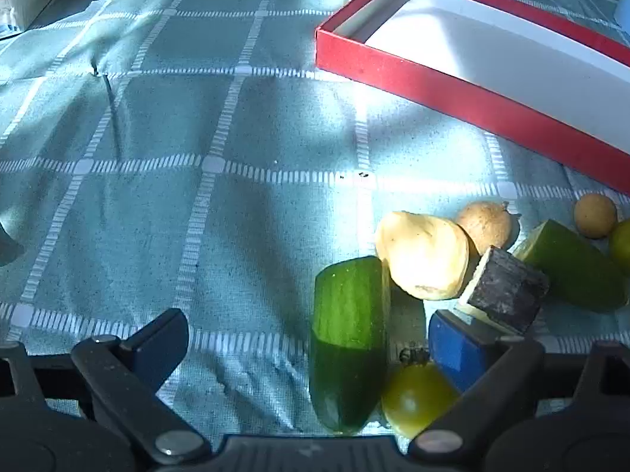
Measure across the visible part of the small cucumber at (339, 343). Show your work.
Physical size ≈ 2.8 cm
Endpoints: (311, 342), (385, 345)
Size in the image = √((385 - 311)² + (345 - 342)²) = 74 px
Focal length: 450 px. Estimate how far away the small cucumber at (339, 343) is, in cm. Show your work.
Depth = focal length · physical size / size in the image = 450 · 2.8 / 74 = 17.0 cm
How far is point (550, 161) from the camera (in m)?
0.275
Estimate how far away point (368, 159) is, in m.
0.268
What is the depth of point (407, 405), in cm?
15.1
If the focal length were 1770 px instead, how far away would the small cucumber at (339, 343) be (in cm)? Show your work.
Depth = focal length · physical size / size in the image = 1770 · 2.8 / 74 = 67.0 cm
